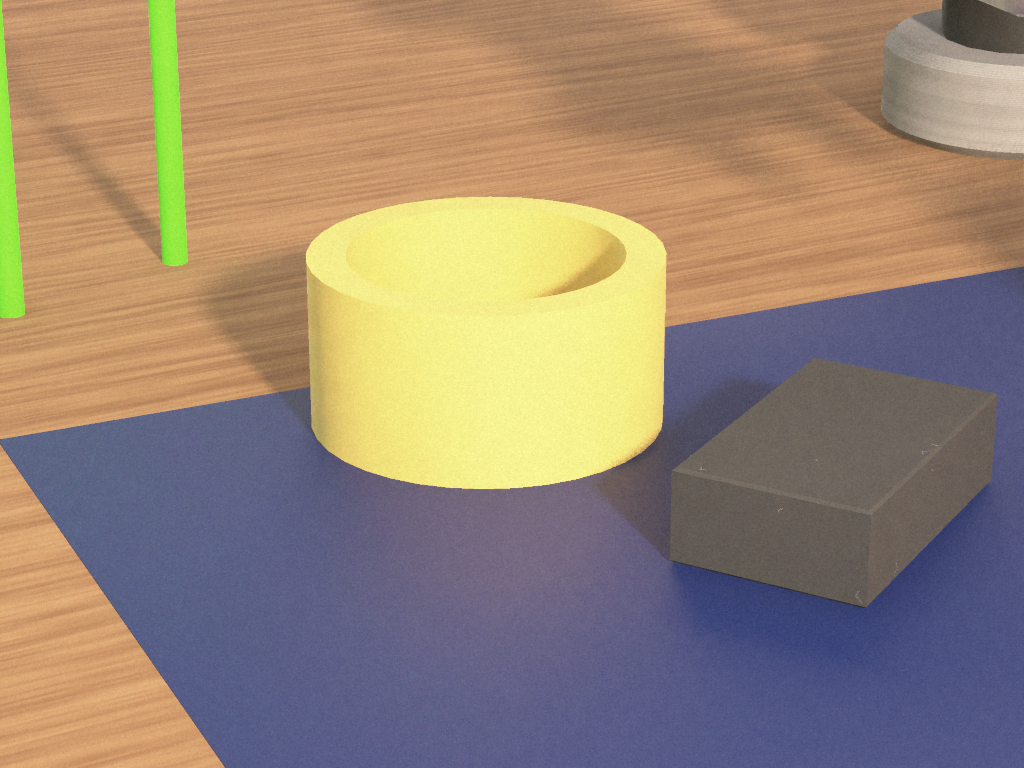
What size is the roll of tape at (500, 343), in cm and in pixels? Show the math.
Physical span ~ 9.5 cm
Edges: (309, 343), (664, 343)
Span in pixels = 664 - 309 = 355 px
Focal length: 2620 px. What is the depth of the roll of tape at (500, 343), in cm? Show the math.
Depth = focal length * physical span / span in pixels = 2620 * 9.5 / 355 = 70.1 cm
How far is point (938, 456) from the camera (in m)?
0.643
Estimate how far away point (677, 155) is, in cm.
95.4
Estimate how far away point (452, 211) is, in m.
0.743
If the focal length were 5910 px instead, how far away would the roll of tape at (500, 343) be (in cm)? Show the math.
Depth = focal length * physical span / span in pixels = 5910 * 9.5 / 355 = 158.2 cm
